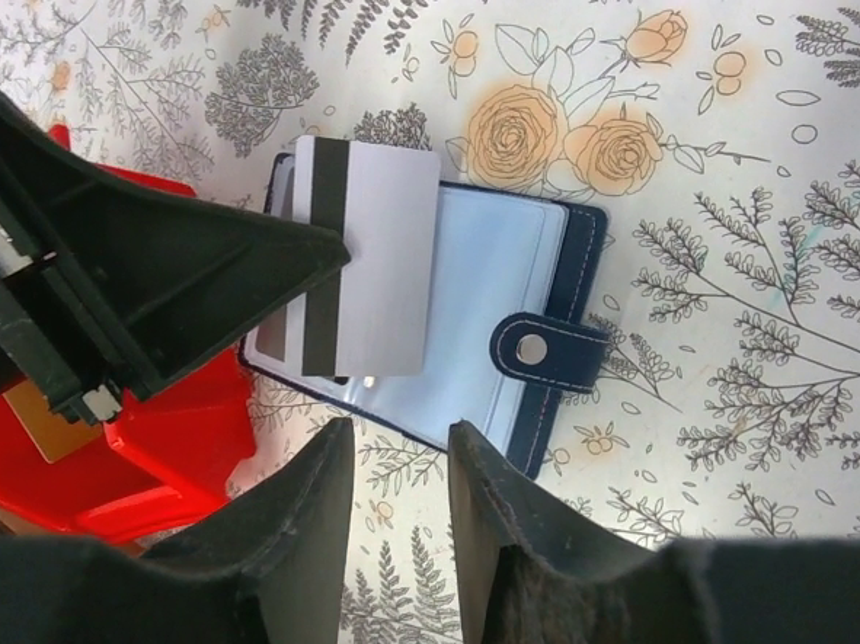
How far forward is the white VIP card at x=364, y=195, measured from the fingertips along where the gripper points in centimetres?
10.7 centimeters ahead.
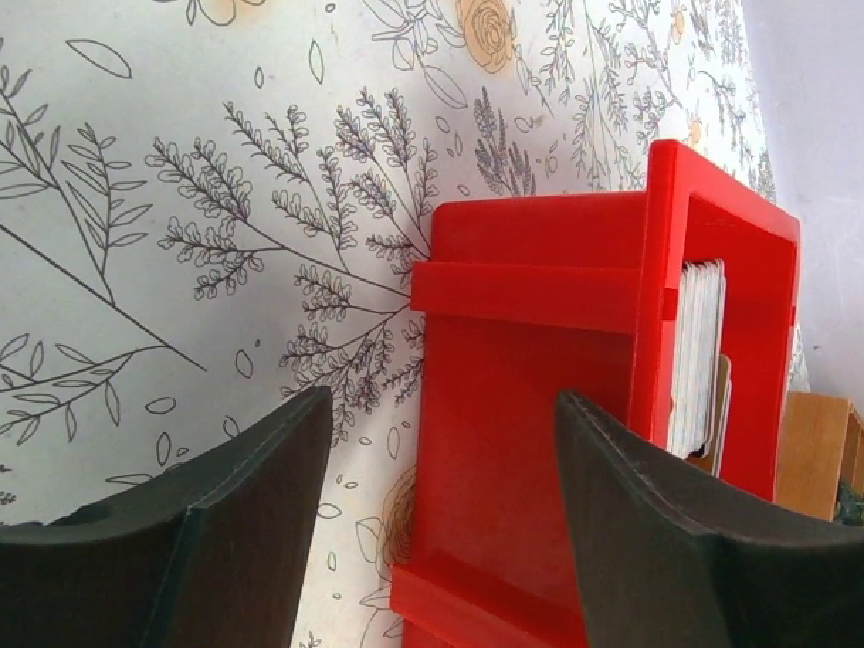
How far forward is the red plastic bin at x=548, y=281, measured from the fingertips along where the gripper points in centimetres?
2.3 centimeters ahead.
